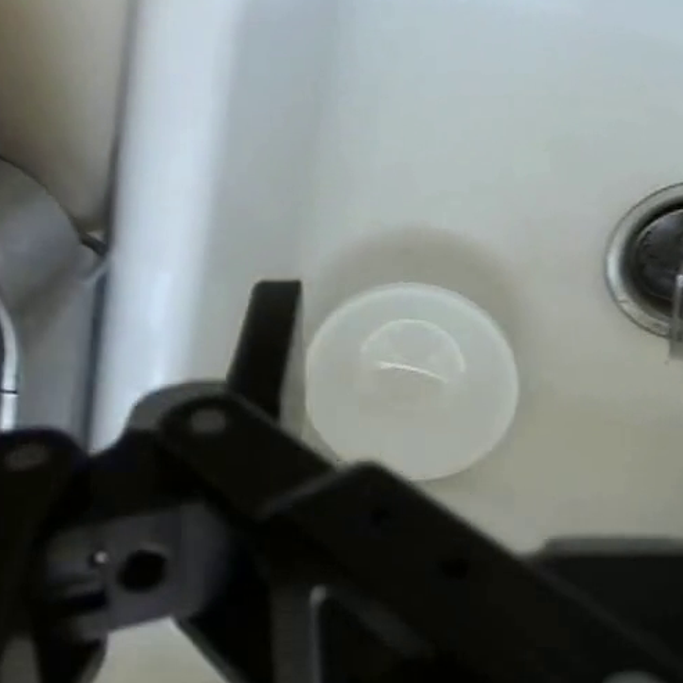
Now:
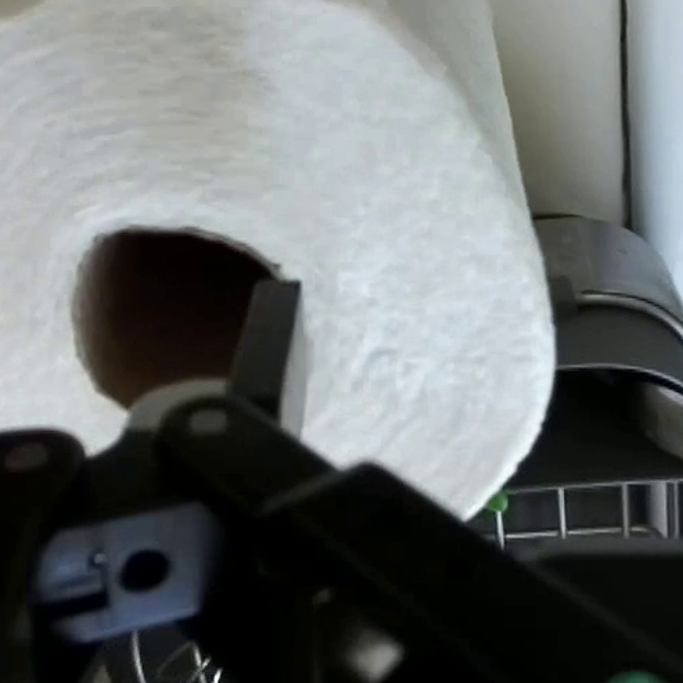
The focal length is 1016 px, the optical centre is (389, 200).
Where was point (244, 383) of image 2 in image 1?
on the gripper
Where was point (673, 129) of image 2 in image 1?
[157, 115]
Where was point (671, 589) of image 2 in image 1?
on the gripper
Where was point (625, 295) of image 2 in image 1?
out of view
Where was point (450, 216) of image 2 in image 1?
out of view
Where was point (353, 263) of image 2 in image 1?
out of view
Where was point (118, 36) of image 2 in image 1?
out of view
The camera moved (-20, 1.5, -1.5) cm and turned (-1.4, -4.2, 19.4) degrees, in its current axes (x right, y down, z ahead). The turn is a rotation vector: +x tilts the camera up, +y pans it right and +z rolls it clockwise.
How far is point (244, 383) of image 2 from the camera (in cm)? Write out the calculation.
Match in image 1: it moves with the camera, so can't triangulate
Estimated depth ~ 12.6 cm
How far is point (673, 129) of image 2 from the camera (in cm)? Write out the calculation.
Match in image 1: (157, 115)
Lens distortion: small
Corrected for the turn = (157, 115) rotated by (1.4, 4.2, -19.4) degrees = (214, 160)
Shift in x = 214 - 673 = -459 px
Pixels from centre = 214 - 389 = -175 px
Depth = (focal length * move right - pixels from centre * move ahead) / shift = (1016 * (-20) - (-175) * (-1.5)) / (-459) = (-20320 - 262.5) / (-459) = -20582.5 / (-459) = 44.8 cm
